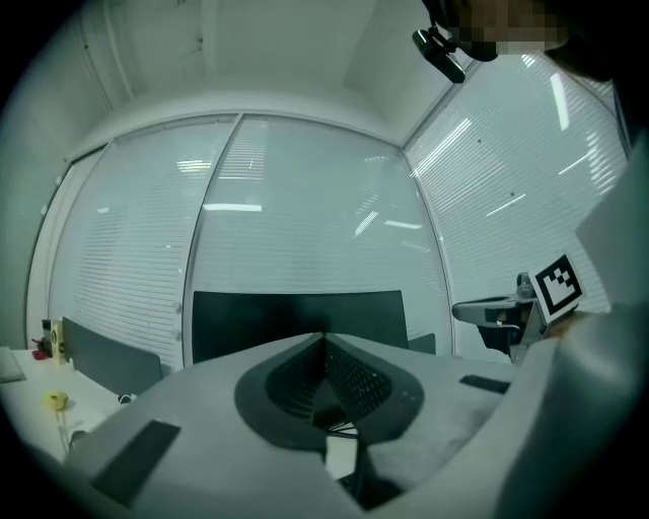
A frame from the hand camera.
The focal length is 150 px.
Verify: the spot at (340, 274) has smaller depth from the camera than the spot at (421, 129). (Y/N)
Y
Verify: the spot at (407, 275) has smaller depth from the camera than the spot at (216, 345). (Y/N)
N
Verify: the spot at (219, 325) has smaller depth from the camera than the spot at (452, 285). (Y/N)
Y
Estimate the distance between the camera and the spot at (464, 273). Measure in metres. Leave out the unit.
0.660
